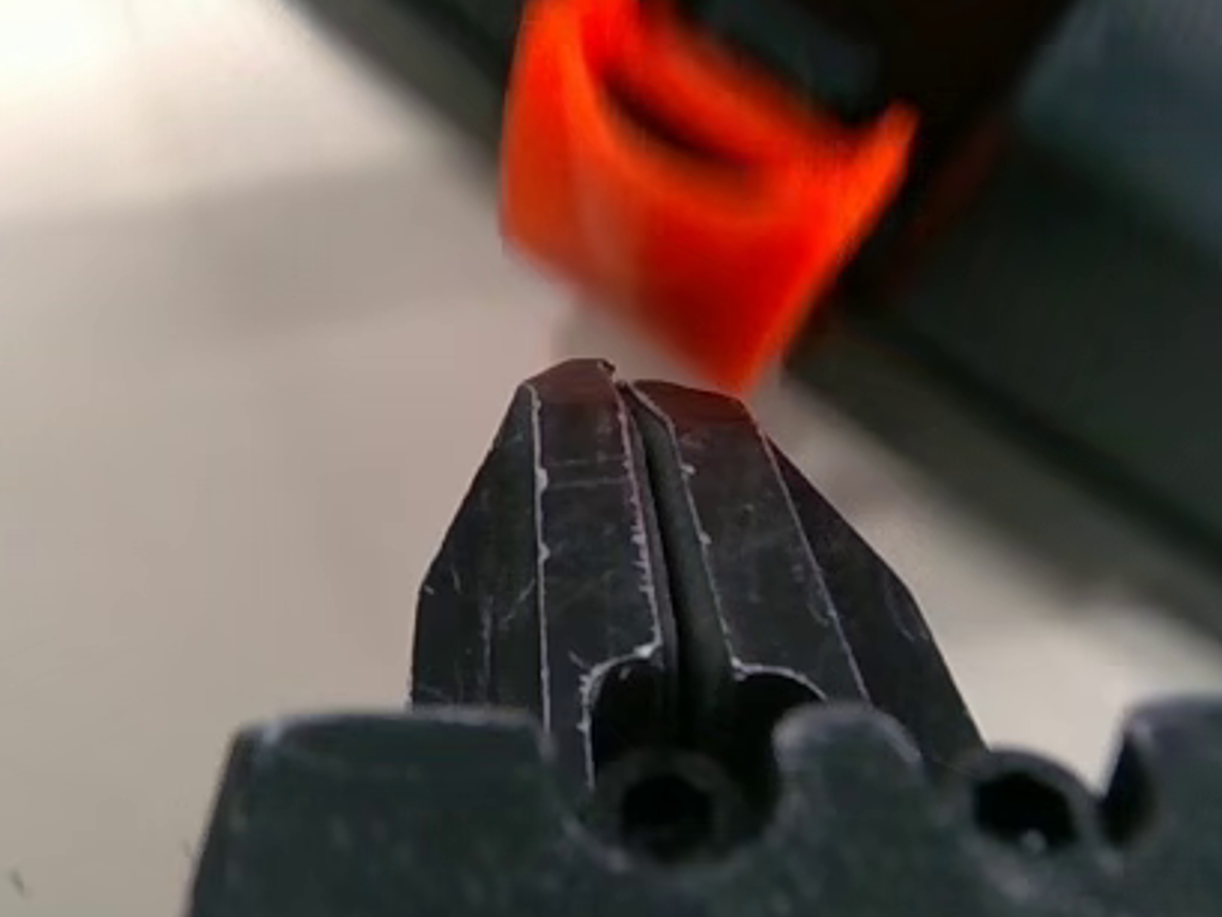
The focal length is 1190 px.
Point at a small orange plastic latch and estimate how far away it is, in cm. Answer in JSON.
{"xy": [673, 177], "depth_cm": 8.5}
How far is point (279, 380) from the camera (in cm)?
12.5
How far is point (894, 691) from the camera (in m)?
0.064
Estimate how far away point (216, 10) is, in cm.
14.5
